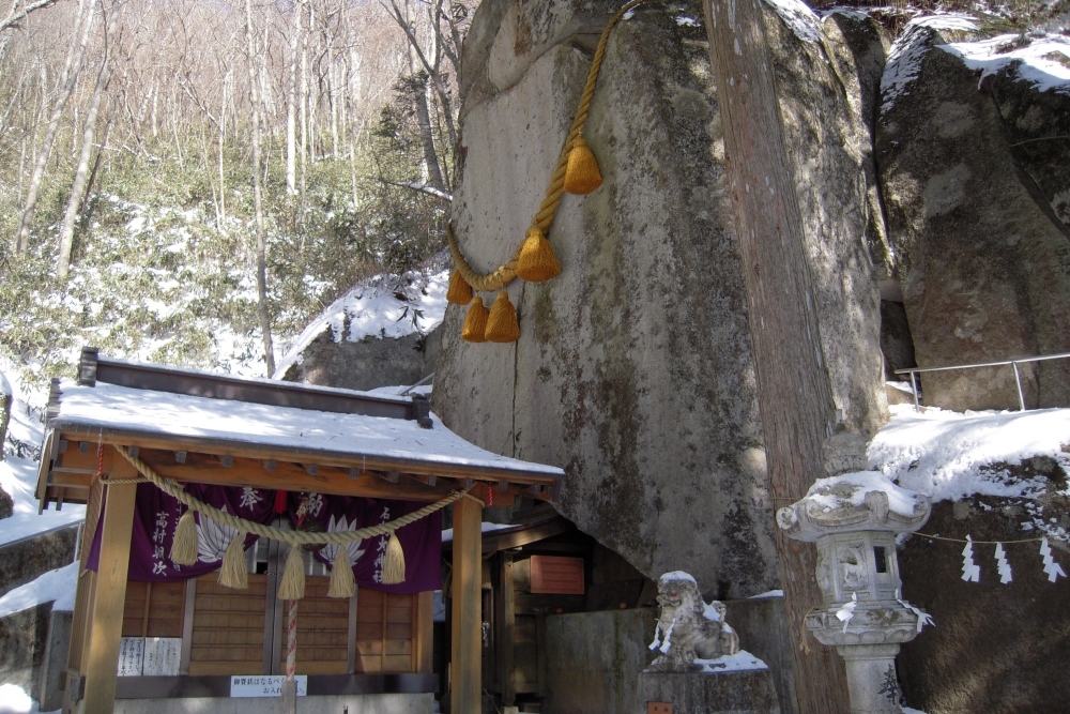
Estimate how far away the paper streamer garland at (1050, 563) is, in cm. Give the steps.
Edges: (1042, 537), (1064, 577)
Physical size ≈ 35.1 cm
Size in pixels = sqrt((1064 - 1042)^2 + (577 - 537)^2) = 46 px
Focal length ≈ 860 px
Depth = focal length * physical size / size in pixels = 860 * 35.1 / 46 = 656.2 cm
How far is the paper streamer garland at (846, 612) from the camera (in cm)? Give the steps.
Edges: (856, 596), (842, 629)
Physical size ≈ 21.3 cm
Size in pixels = sqrt((856 - 842)^2 + (629 - 596)^2) = 36 px
Depth = focal length * physical size / size in pixels = 860 * 21.3 / 36 = 508.8 cm
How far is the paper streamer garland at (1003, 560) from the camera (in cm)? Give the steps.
Edges: (998, 542), (1007, 583)
Physical size ≈ 32.2 cm
Size in pixels = sqrt((1007 - 998)^2 + (583 - 542)^2) = 42 px
Depth = focal length * physical size / size in pixels = 860 * 32.2 / 42 = 659.3 cm
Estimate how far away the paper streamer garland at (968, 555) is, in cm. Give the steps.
Edges: (970, 535), (969, 582)
Physical size ≈ 35.1 cm
Size in pixels = sqrt((970 - 969)^2 + (582 - 535)^2) = 47 px
Depth = focal length * physical size / size in pixels = 860 * 35.1 / 47 = 642.3 cm
